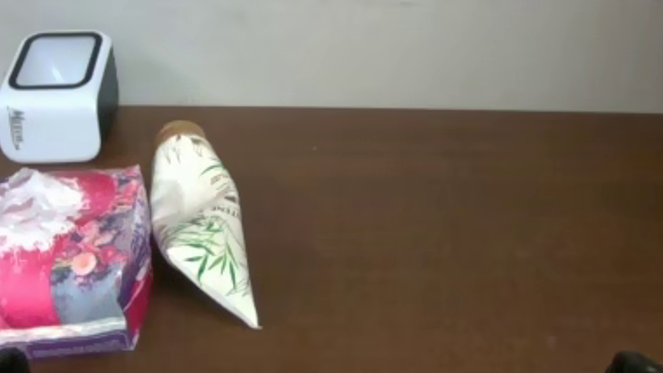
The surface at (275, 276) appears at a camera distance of 37.9cm.
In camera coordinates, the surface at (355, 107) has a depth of 63.5cm.
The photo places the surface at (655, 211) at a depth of 46.3cm.
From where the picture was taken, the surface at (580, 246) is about 41.6cm away.
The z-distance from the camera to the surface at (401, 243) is 41.4cm.
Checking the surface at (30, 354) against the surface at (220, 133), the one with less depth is the surface at (30, 354).
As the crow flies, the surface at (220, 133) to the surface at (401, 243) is 24.2cm.
